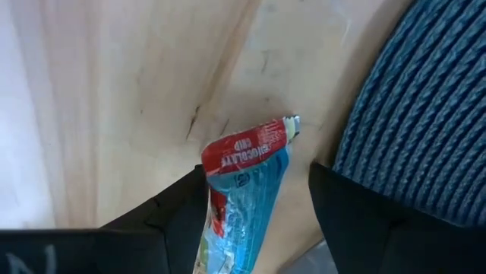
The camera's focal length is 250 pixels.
Prompt: Self-check: in my camera frame, up or down to aim at the tray at (425, 114)?
Response: up

Prompt: Does the tray at (425, 114) lie on the left-hand or right-hand side of the gripper?
Response: right

Prompt: Current distance from fingertips to the red-and-blue bar at (244, 183)?
Response: 2.8 cm

Prompt: Tell me the distance from the viewpoint to the tray at (425, 114).
Response: 8.2 cm

